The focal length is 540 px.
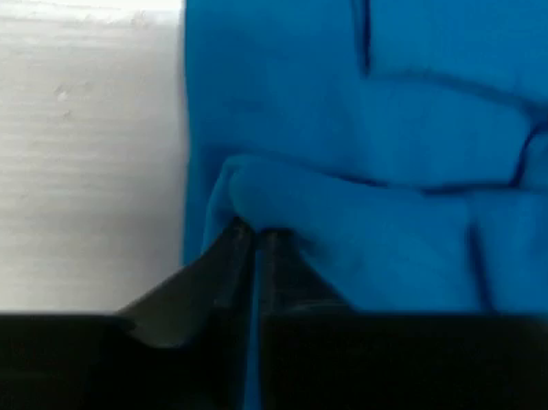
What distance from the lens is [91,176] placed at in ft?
0.569

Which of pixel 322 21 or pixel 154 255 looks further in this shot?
pixel 154 255

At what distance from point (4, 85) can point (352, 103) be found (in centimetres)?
10.7

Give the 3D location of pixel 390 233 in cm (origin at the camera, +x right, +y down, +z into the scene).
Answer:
(3.9, 0.9, 18.0)

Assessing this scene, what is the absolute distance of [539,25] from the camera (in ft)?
0.547

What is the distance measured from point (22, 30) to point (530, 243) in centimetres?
17.9

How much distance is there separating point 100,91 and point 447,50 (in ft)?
0.356

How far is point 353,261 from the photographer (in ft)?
0.587

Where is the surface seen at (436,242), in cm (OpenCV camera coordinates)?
(5.5, 1.2, 18.4)

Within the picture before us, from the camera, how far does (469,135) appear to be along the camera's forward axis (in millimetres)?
180

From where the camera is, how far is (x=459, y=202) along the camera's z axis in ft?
0.604

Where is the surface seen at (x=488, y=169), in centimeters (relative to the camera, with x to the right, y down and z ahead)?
(7.4, -1.2, 18.4)

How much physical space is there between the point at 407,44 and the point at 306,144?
4.4 cm

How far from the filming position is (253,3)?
15.8 centimetres

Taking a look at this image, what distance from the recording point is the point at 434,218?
183 millimetres

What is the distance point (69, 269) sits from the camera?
7.18 inches

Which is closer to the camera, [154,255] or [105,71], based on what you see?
[105,71]

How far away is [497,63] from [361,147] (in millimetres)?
50

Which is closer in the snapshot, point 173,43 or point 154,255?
point 173,43

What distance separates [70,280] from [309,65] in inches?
4.20

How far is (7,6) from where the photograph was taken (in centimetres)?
15.3
